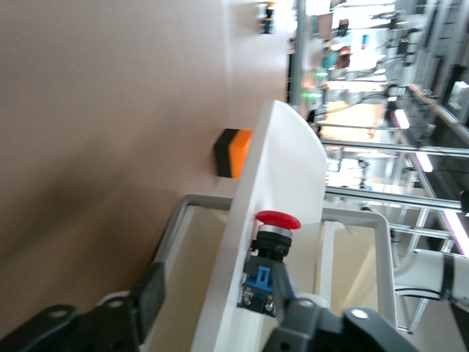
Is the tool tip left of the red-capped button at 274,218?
Yes.

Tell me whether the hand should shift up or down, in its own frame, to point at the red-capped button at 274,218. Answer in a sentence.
In the end effector's frame, pointing straight at the red-capped button at 274,218 requires the gripper to move up.

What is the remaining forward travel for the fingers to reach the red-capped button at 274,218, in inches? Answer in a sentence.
Along the gripper's pointing direction, the red-capped button at 274,218 lies ahead of the fingertips by 2.3 inches.

